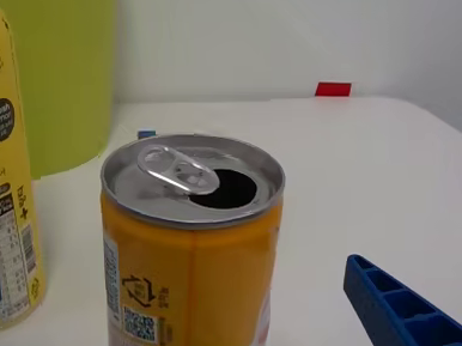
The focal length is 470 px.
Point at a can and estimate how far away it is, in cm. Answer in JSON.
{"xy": [189, 247], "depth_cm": 11.4}
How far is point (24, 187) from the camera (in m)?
0.234
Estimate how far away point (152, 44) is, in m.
0.549
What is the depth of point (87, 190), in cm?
38.4
